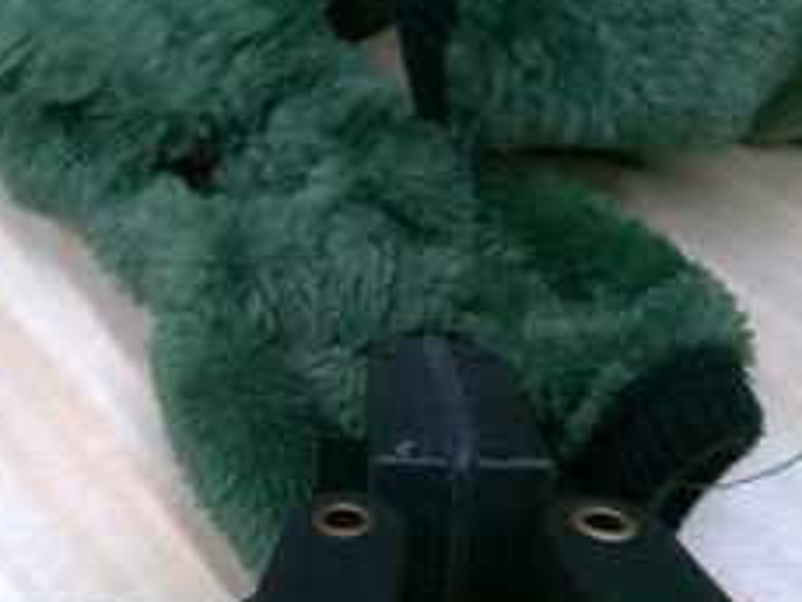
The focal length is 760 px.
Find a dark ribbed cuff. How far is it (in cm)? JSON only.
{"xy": [681, 421], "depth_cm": 8.2}
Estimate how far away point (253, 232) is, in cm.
10.6
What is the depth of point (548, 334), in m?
0.095
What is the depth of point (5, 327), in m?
0.128
